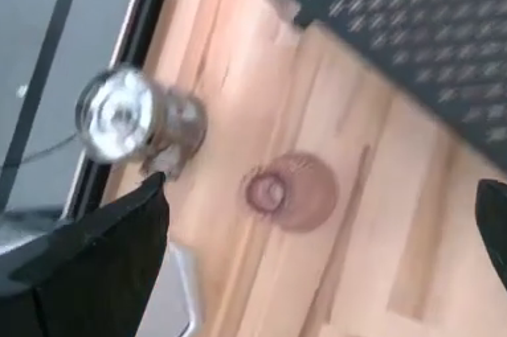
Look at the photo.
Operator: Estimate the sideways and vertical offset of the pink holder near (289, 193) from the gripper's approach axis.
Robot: Go 0.011 m left and 0.090 m down.
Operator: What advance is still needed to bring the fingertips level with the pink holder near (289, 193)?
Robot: 0.171 m forward.
